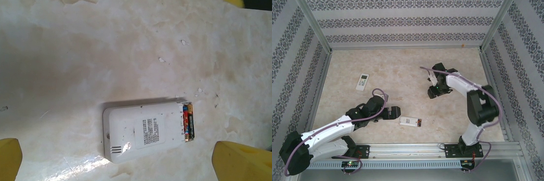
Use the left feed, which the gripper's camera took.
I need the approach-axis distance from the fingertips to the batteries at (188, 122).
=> 12 cm or so.
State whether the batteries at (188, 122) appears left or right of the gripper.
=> My answer: right.
